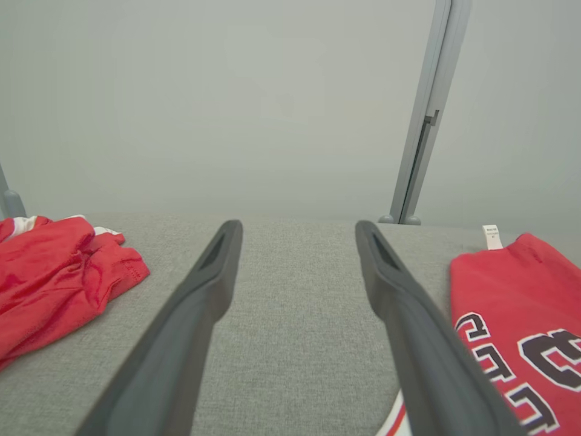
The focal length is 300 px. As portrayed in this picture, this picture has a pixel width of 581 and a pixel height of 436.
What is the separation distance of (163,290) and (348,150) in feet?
1.66

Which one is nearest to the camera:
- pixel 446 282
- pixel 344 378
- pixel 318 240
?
pixel 344 378

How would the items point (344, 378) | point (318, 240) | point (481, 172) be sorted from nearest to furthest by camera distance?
point (344, 378)
point (318, 240)
point (481, 172)

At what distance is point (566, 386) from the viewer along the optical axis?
178 mm

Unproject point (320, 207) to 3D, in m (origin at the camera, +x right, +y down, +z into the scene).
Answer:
(0.073, -0.026, 0.732)

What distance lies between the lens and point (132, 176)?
0.72 m

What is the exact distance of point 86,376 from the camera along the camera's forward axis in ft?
0.69

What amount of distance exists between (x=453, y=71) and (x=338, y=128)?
10.24 inches

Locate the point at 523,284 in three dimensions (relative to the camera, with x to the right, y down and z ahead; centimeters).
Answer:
(24.0, 6.9, 29.1)

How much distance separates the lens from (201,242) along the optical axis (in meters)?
0.37

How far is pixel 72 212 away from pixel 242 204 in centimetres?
43.5

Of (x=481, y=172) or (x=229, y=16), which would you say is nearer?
(x=229, y=16)

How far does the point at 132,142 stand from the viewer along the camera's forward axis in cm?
67.9

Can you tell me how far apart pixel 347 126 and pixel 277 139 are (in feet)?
0.52

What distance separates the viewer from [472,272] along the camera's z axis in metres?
0.31

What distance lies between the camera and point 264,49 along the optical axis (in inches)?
22.74

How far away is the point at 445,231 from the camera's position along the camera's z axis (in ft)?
1.41

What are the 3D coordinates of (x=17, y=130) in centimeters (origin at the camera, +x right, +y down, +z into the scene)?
(-62.3, -20.0, 67.9)

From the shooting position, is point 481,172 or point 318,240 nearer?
point 318,240

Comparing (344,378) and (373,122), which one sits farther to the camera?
(373,122)

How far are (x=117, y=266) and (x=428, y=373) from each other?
29.2 cm

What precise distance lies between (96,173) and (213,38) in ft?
1.38

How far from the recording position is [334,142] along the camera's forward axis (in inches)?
25.82
